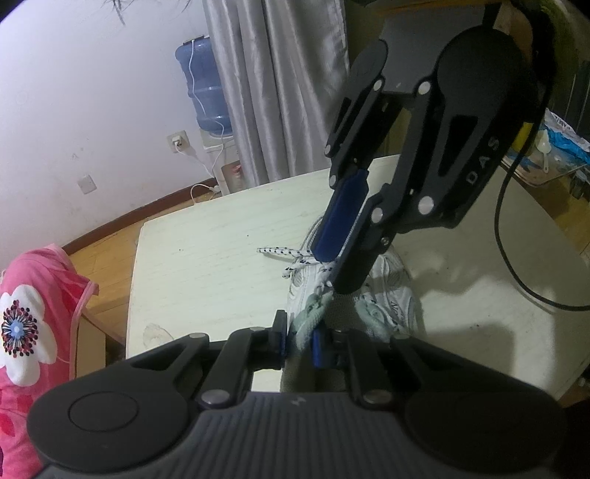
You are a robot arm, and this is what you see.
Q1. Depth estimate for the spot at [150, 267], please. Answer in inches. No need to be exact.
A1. The spot at [150, 267] sits about 12 in away.

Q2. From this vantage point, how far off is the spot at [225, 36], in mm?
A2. Maybe 609 mm.

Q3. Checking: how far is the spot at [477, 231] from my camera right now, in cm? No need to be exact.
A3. I'd say 28 cm.

